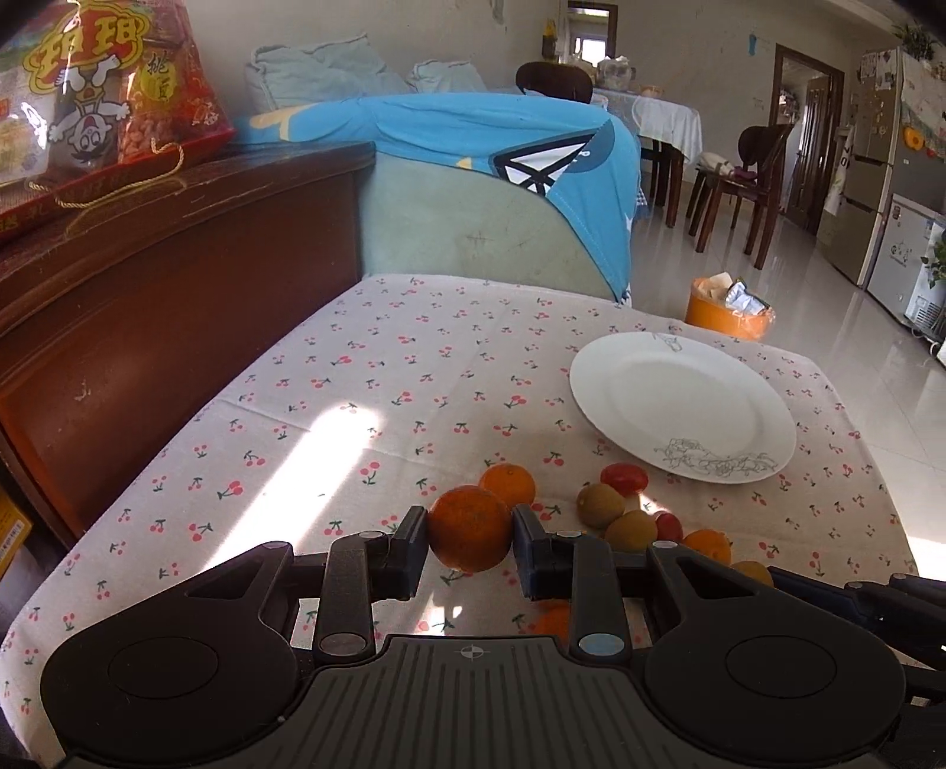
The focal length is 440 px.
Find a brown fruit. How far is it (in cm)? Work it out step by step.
Location: (599, 503)
Endpoints: (576, 506), (624, 506)
Size in the image = 624 - 576 = 48 px
Physical size ≈ 2.8 cm
Distance = focal length * physical size / size in the image = 440 * 2.8 / 48 = 25.7 cm
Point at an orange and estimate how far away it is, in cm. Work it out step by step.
Location: (467, 524)
Endpoints: (470, 485), (470, 572)
Size in the image = 572 - 485 = 87 px
Physical size ≈ 2.9 cm
Distance = focal length * physical size / size in the image = 440 * 2.9 / 87 = 14.7 cm
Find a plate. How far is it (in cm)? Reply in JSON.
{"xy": [674, 401], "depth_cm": 34.9}
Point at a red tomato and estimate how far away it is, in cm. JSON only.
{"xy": [628, 479], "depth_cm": 26.5}
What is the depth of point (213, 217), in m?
0.276
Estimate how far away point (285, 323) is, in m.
0.404
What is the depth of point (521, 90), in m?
1.736
